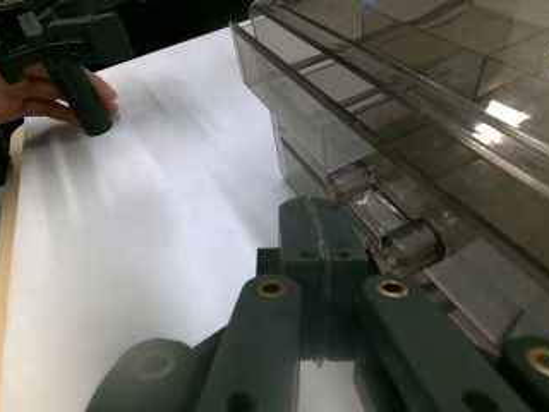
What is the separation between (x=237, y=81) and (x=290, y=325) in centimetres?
30.9

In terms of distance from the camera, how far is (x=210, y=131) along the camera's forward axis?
0.289 m

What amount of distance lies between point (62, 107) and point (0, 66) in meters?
0.133

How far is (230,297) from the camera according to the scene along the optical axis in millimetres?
185

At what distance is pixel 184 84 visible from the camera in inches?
13.83

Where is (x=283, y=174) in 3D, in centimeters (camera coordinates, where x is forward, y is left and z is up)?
(23.0, -0.6, 2.0)

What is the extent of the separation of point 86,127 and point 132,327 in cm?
20.0

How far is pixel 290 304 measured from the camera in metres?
0.066

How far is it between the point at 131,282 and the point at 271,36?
144 millimetres

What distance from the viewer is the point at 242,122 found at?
29.0 centimetres

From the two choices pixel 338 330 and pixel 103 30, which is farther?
pixel 103 30

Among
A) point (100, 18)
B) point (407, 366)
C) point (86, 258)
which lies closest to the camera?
point (407, 366)

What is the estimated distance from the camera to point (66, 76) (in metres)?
0.280

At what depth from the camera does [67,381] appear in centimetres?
17.0

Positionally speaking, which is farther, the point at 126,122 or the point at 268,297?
the point at 126,122

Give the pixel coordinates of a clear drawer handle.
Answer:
(388, 232)

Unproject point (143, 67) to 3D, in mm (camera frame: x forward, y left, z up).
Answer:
(395, 140, 147)

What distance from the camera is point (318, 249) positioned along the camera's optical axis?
0.266ft
